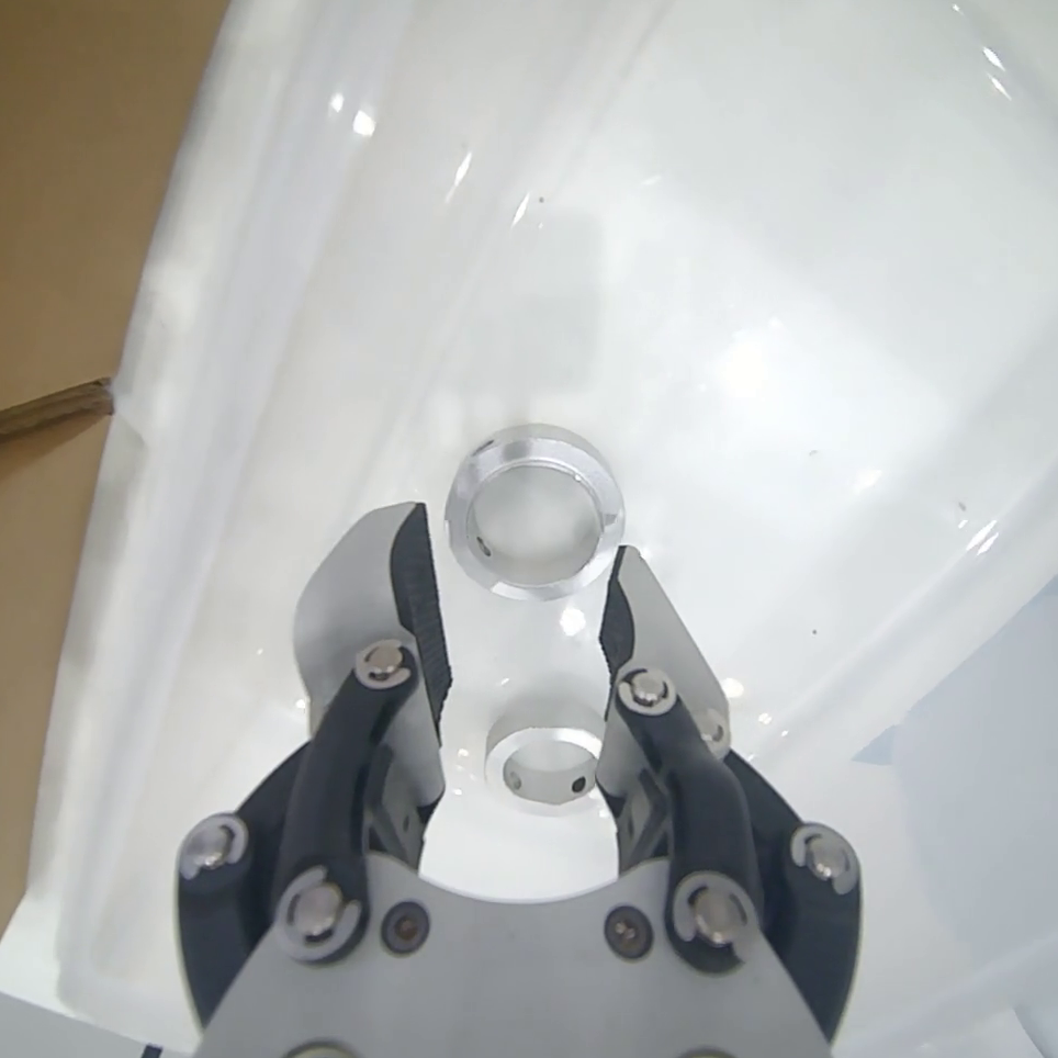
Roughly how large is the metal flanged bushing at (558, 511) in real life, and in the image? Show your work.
Physical size ≈ 5.0 cm
Opposite edges: (446, 511), (623, 511)
Apparent size = 623 - 446 = 177 px
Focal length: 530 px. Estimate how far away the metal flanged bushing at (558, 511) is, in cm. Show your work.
Distance = focal length * physical size / apparent size = 530 * 5.0 / 177 = 15.0 cm
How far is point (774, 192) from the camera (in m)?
0.116
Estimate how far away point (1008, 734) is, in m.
0.207
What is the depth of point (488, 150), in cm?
11.4
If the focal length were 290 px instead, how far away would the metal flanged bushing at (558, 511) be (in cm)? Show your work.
Distance = focal length * physical size / apparent size = 290 * 5.0 / 177 = 8.2 cm
